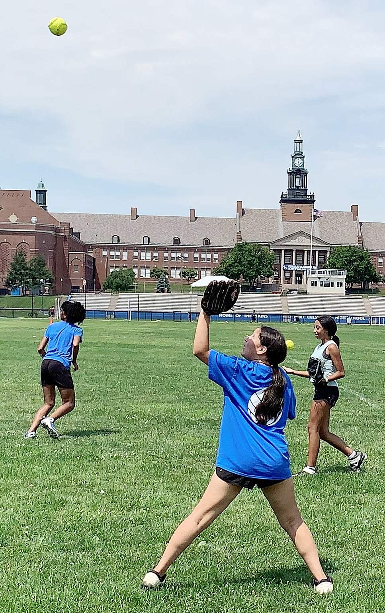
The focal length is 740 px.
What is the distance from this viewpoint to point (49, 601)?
16.0ft

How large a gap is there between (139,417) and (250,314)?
5276 cm

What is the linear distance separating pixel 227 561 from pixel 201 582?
0.49 m

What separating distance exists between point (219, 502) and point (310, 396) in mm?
11386

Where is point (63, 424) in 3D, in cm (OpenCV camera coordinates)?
(-207, 189, 1181)

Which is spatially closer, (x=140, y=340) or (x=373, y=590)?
(x=373, y=590)

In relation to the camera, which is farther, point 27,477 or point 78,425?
point 78,425

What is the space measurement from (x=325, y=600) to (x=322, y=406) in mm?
3514

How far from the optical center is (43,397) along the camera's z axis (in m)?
14.9

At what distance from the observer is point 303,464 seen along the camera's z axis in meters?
9.23

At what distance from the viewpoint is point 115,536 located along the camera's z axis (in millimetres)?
6277

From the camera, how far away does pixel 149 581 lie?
505cm

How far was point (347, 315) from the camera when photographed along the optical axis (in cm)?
7531

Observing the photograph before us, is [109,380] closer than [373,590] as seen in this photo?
No

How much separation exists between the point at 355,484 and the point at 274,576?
3.07 meters

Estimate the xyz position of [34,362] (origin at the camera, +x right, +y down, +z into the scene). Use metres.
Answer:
(-4.78, 1.70, 22.34)

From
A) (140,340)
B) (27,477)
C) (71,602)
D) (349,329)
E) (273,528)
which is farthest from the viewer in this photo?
(349,329)

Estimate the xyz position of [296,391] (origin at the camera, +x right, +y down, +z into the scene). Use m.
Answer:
(2.38, 1.95, 16.95)

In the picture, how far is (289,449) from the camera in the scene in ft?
33.0

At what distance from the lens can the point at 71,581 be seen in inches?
206

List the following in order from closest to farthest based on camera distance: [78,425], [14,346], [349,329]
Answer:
1. [78,425]
2. [14,346]
3. [349,329]

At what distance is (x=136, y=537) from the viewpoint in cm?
627

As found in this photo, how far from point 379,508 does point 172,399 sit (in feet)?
25.7
